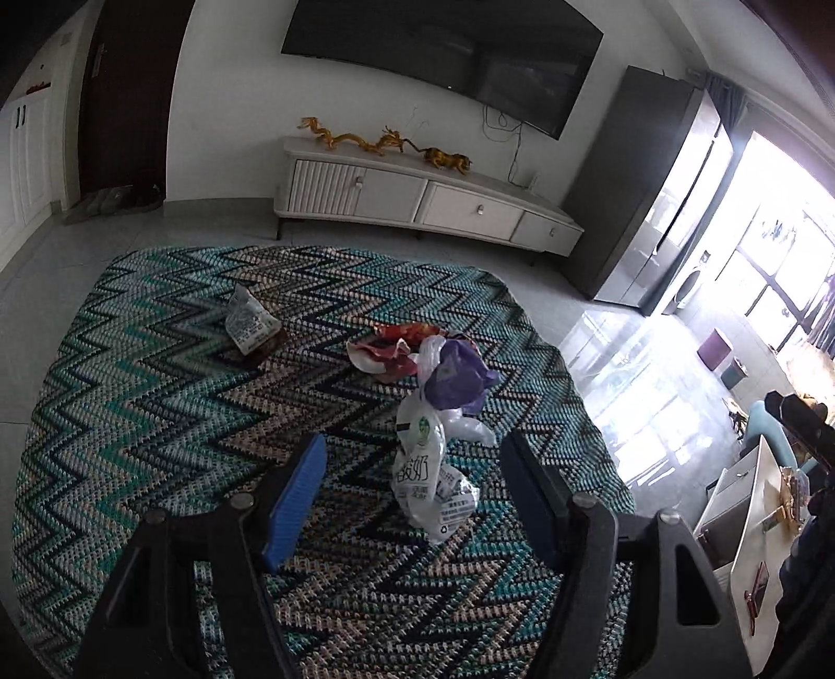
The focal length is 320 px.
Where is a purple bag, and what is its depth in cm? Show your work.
Location: (459, 383)
Endpoints: (440, 410), (477, 353)
Size in pixels = sqrt((477 - 440)^2 + (410 - 353)^2) = 68 px
Real size ≈ 4.7 cm
Distance from the camera = focal length * real size / size in pixels = 320 * 4.7 / 68 = 22.1 cm
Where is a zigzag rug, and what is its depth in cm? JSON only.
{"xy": [149, 413], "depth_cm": 18.3}
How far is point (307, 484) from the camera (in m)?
0.10
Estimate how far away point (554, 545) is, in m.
0.06
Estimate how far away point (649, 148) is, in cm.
124.8
